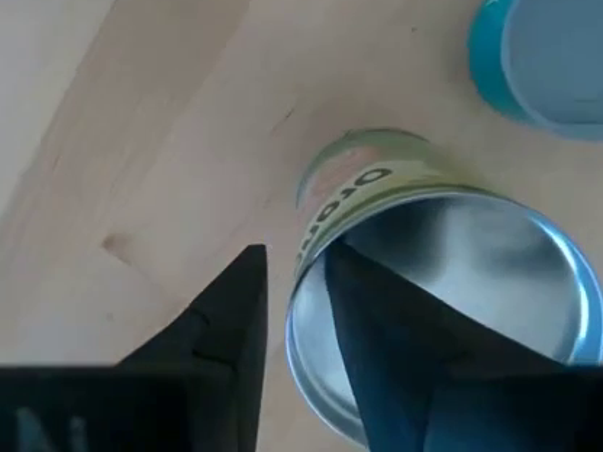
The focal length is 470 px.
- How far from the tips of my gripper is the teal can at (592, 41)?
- Looks like 122 millimeters.
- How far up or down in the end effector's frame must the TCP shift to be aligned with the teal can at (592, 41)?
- The gripper should go 49 millimeters up.
